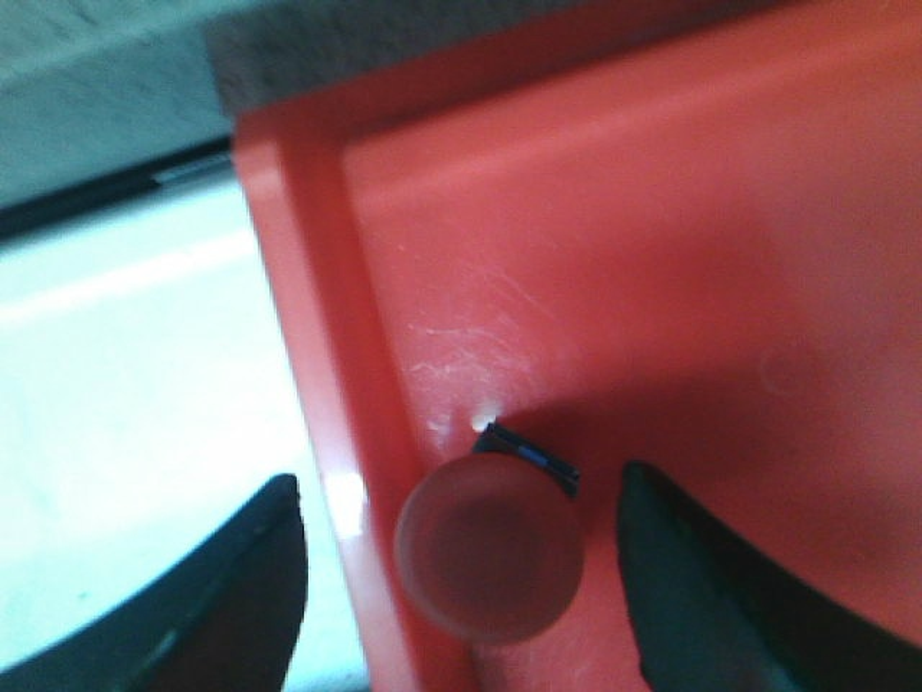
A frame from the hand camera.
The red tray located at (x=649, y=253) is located 12.5cm from the end effector's fingertips.
